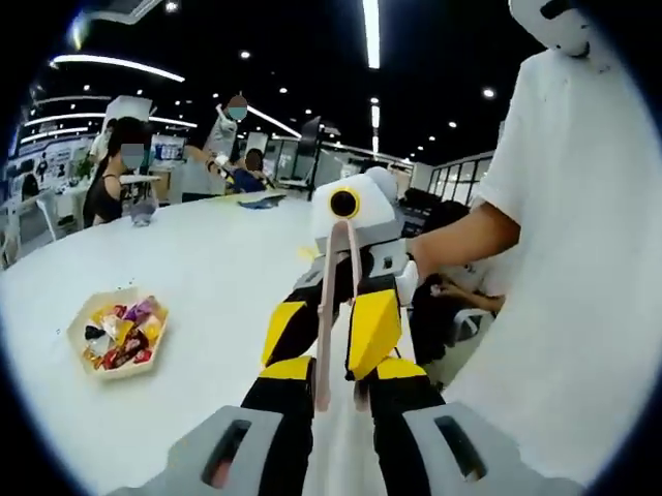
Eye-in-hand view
pixel (x=267, y=220) z distance from camera = 39.3 inches
camera range to pixel (x=189, y=295) = 14.3 inches
pixel (x=412, y=161) rearward offset from pixel (x=368, y=257) = 203.2 inches
further back: pixel (x=400, y=407) or pixel (x=204, y=292) = pixel (x=204, y=292)
range to pixel (x=207, y=271) = 18.2 inches
pixel (x=204, y=292) ↔ pixel (x=189, y=295) distance = 1.3 inches
line length pixel (x=267, y=220) to pixel (x=368, y=257) = 35.8 inches
